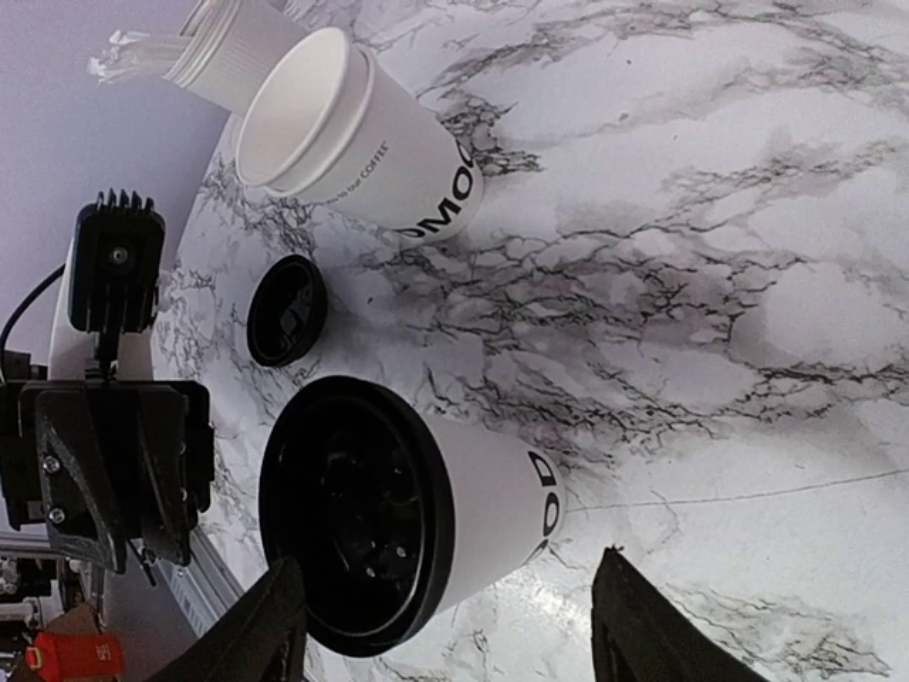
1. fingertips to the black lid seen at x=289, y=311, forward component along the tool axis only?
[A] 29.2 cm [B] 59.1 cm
A
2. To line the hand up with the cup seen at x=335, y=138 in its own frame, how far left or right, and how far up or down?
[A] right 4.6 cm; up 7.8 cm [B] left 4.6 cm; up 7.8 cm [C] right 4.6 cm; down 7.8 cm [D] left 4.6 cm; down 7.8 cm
B
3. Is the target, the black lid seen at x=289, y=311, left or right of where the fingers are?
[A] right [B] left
B
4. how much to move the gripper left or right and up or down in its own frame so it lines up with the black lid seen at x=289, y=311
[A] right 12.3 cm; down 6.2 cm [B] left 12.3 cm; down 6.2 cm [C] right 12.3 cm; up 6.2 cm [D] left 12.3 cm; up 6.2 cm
B
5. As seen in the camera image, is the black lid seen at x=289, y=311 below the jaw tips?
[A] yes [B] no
B
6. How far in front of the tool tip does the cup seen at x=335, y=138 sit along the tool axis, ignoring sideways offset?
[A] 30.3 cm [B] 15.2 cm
B
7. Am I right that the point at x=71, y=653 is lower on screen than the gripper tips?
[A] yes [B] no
A
